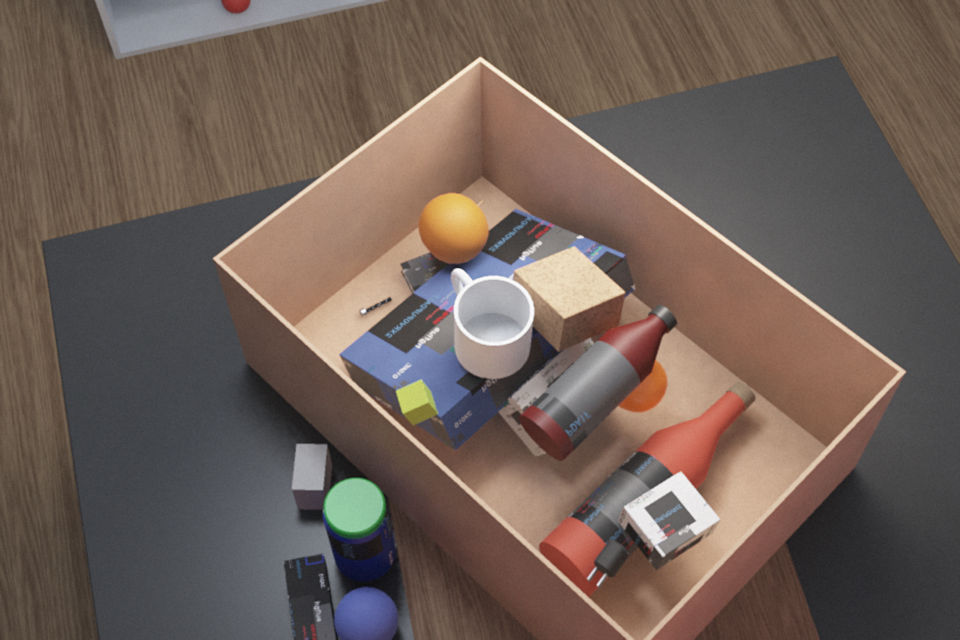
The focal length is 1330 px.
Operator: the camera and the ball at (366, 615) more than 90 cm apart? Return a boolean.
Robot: true
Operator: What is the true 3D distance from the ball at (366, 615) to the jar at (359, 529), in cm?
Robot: 9
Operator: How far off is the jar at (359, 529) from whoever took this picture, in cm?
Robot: 134
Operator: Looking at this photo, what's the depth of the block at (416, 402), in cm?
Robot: 139
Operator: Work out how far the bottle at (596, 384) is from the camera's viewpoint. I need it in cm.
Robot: 136
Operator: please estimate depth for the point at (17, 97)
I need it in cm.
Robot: 269
